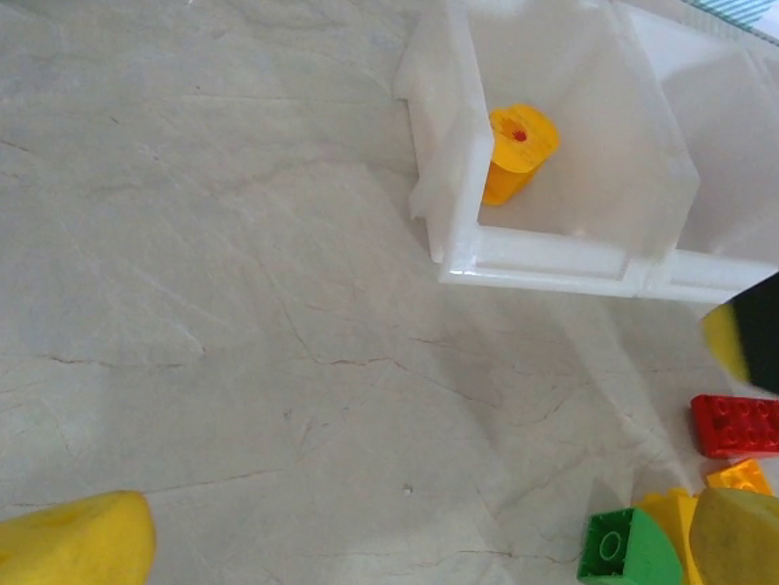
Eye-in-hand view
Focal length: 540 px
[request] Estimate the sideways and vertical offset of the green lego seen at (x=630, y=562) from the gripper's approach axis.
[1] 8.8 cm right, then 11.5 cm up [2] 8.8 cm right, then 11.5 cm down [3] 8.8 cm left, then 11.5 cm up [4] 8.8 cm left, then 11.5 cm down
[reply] 2
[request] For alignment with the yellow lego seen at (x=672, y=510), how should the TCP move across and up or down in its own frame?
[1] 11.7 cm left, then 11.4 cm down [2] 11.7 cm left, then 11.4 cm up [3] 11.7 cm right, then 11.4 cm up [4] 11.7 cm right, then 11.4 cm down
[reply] 4
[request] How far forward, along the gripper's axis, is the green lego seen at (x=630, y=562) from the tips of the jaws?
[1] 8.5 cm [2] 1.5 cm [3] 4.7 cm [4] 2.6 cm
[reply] 1
